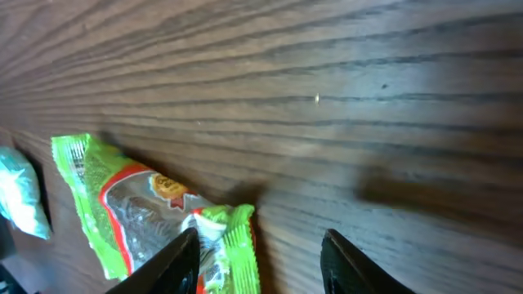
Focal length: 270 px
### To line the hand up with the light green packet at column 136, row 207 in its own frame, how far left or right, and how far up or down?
left 6.9 centimetres, down 2.2 centimetres

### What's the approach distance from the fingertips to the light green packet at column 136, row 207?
4.8 centimetres

